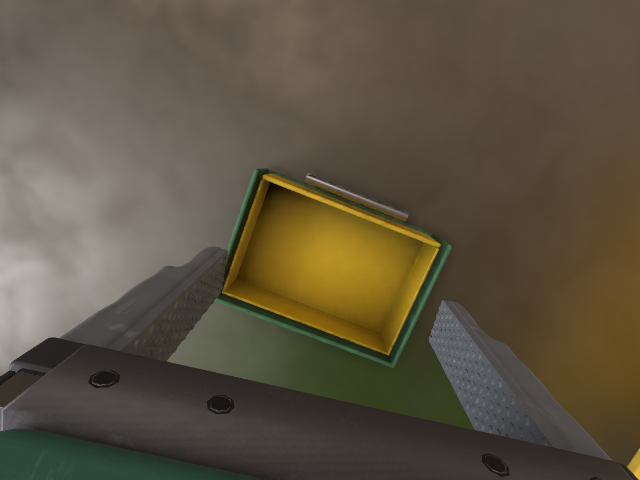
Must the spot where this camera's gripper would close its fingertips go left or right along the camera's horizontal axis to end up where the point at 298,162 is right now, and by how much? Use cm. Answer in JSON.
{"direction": "left", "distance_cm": 2.1}

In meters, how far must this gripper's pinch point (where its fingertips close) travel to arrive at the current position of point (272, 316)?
0.068

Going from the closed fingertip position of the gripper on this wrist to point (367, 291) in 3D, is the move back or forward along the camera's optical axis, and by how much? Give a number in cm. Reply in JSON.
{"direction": "forward", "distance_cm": 7.9}

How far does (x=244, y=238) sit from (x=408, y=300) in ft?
0.381

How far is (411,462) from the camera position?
0.199ft

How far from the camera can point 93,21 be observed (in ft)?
0.777

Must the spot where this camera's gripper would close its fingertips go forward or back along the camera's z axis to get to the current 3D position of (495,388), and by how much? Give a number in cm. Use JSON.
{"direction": "back", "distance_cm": 6.3}

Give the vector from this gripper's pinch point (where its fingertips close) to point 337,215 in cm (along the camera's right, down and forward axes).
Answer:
(0.7, -4.6, 6.9)

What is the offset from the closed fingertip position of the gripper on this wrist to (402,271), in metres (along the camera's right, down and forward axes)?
(0.054, -0.006, 0.075)

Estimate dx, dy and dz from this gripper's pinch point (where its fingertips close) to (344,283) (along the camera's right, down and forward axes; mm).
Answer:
(12, 3, 79)

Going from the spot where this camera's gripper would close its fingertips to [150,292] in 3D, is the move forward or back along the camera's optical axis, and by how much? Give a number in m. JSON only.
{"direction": "back", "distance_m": 0.066}

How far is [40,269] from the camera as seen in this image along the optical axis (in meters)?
0.273

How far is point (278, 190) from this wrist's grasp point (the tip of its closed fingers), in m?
0.098

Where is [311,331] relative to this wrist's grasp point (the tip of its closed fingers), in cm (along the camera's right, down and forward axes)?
(-1.1, 3.2, 5.4)

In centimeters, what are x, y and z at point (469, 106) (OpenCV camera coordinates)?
(10.1, -9.0, 24.1)

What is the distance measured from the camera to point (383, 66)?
0.778ft

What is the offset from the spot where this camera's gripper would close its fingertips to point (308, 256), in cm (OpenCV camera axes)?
(-1.4, -1.7, 7.5)

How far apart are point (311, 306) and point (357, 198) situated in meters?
0.090

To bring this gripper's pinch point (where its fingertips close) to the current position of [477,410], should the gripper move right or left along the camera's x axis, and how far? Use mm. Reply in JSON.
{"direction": "right", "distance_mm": 50}

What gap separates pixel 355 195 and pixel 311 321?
89 mm
